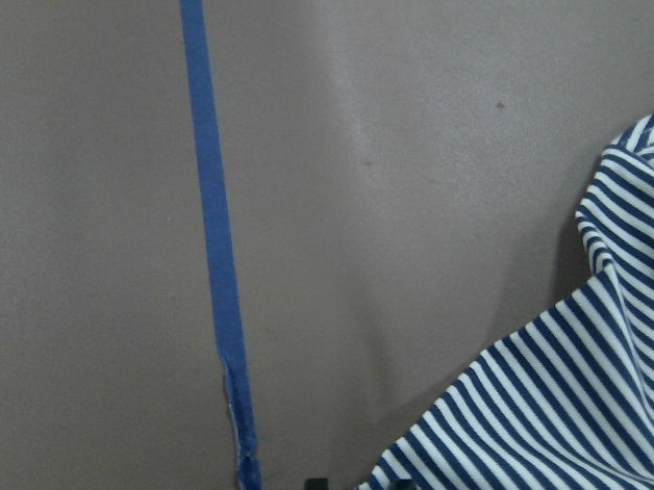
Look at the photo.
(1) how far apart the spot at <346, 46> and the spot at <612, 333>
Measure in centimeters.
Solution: 15.2 cm.
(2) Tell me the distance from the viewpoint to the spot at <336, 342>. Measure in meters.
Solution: 0.176 m.
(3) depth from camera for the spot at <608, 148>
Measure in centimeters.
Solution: 19.4 cm.
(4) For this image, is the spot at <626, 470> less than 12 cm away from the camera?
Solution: No.
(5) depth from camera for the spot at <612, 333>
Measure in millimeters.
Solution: 160 mm.
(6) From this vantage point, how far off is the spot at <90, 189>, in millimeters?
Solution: 192 mm.
